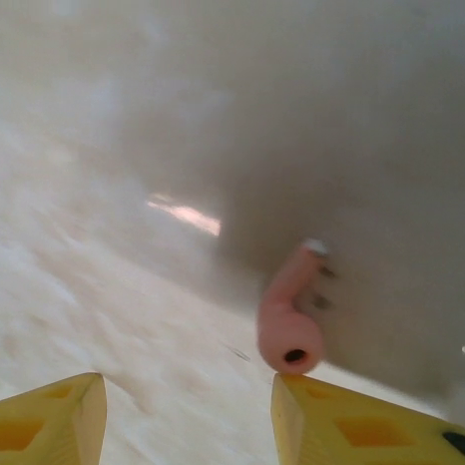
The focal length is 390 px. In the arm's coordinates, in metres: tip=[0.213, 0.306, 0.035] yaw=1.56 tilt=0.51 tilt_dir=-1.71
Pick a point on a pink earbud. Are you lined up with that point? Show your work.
Pink earbud: pixel (289, 336)
Spot straight below the gripper: (230, 338)
Offset right in the picture ~ 0.019 m
Offset up in the picture ~ 0.012 m
Picture right, in the arm's axes = (cos(yaw), sin(yaw)) = (cos(1.56), sin(1.56)) = (0.011, 1.000)
Picture up, in the arm's axes = (-sin(yaw), cos(yaw)) = (-1.000, 0.011)
Move = offset right * picture right + offset up * picture up = 0.019 * (0.011, 1.000) + 0.012 * (-1.000, 0.011) = (-0.012, 0.019) m
Target = tip + move = (0.213, 0.306) + (-0.012, 0.019) = (0.201, 0.325) m
Distance to move = sqrt((-0.012)**2 + 0.019**2) = 0.022 m
Lined up (within 0.02 m)? 0.022 >= 0.02, so no
